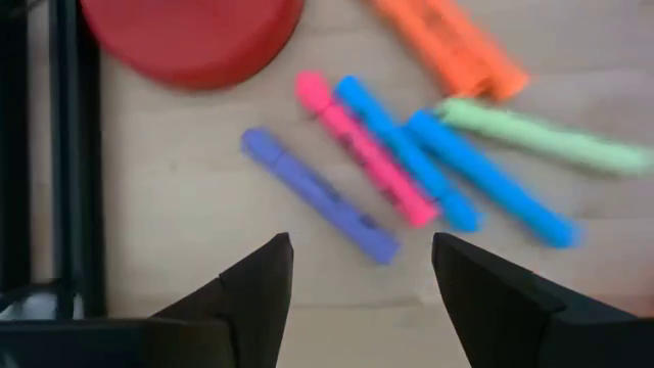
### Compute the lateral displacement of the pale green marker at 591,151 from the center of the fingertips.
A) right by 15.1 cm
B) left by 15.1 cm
A)

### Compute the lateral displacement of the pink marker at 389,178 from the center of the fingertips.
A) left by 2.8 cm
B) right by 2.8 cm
B)

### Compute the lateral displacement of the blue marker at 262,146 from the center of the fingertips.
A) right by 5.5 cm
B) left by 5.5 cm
B)

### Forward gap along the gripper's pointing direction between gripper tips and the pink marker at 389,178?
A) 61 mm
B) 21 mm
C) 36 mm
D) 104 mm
D)

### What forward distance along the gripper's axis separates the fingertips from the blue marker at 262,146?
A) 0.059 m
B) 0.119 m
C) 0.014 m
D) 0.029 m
B)

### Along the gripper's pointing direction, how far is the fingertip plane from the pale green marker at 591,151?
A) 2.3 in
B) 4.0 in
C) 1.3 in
B)

